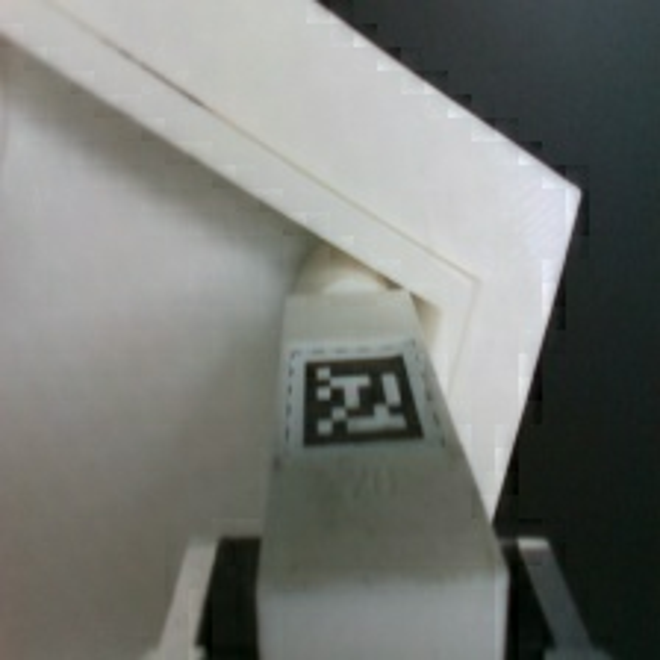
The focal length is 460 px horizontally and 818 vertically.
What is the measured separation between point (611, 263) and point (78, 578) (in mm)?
183

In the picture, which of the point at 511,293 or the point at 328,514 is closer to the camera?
the point at 328,514

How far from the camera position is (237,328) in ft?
0.47

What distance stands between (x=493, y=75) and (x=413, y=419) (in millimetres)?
84

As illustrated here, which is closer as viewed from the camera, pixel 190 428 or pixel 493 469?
pixel 493 469

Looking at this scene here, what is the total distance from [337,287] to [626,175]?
9.8 cm

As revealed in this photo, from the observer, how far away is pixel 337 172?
0.11 metres

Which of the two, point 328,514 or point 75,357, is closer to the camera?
point 328,514

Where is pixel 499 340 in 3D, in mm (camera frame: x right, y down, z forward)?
(43, 2, 121)

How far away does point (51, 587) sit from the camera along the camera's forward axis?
15.3cm

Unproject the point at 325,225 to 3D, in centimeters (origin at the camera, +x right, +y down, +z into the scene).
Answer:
(-0.2, -1.3, 11.2)

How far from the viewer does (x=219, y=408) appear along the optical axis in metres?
0.15

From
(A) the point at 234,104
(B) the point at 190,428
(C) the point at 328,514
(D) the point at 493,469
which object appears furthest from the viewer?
(B) the point at 190,428

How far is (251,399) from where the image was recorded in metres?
0.15

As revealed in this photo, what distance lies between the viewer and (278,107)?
0.11 m

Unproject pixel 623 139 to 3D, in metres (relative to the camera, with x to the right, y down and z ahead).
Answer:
(0.089, -0.032, 0.145)

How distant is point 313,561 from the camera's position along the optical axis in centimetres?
6.1

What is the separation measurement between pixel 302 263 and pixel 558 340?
0.09m

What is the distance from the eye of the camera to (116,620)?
0.16m

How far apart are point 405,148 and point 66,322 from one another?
102mm

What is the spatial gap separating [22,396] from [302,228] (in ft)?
0.29

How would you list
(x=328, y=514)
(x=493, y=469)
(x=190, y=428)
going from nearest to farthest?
(x=328, y=514), (x=493, y=469), (x=190, y=428)

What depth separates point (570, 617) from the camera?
2.91 inches
